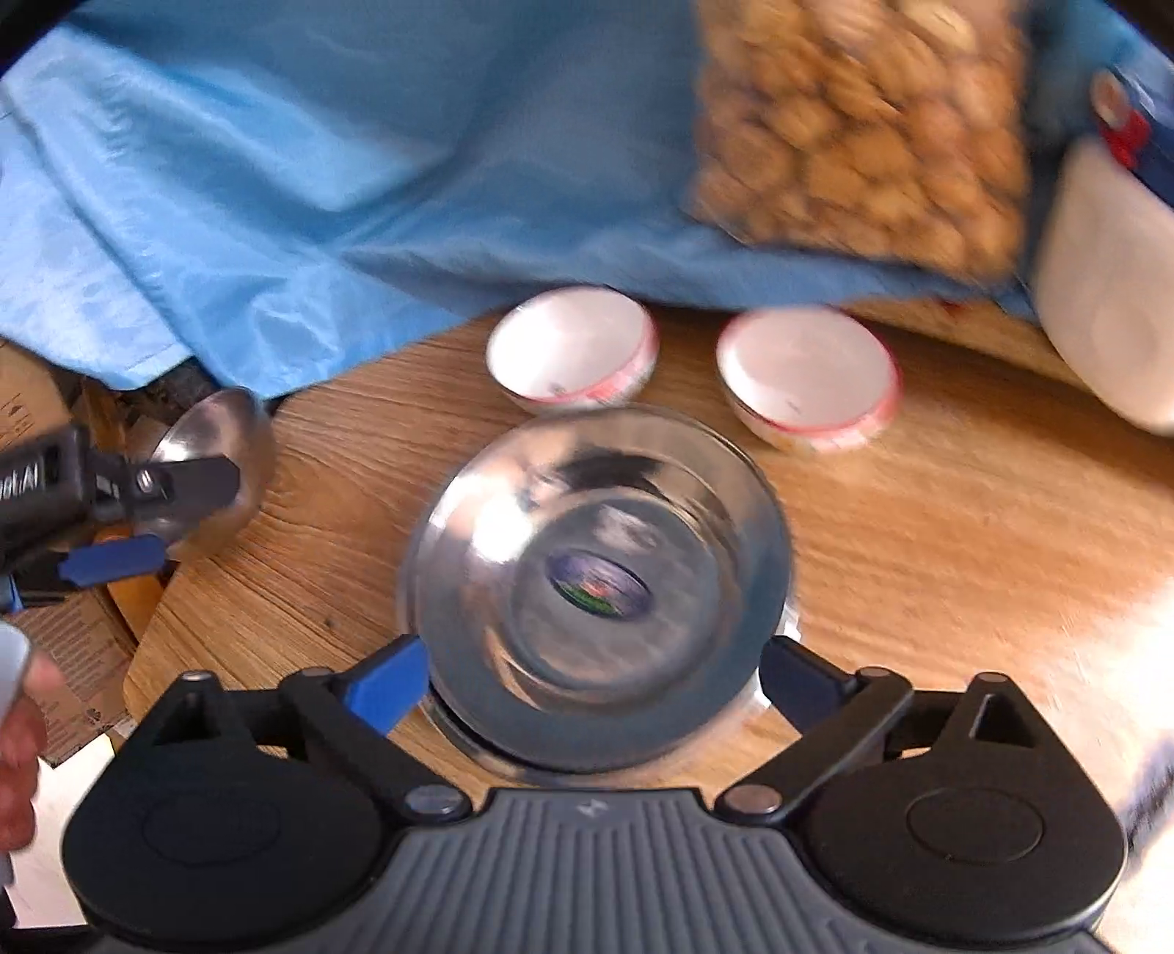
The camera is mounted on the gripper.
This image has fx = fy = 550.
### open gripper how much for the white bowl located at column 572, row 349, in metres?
My estimate is 0.089 m.

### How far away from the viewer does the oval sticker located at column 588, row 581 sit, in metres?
Depth: 0.231 m.

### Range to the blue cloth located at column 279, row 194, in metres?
Roughly 0.267 m from the viewpoint.

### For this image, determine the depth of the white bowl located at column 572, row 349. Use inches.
The camera is 11.3 in from the white bowl located at column 572, row 349.

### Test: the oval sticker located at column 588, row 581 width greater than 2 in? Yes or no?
no

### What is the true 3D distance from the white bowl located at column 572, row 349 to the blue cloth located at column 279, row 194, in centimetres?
It's about 22.3 cm.

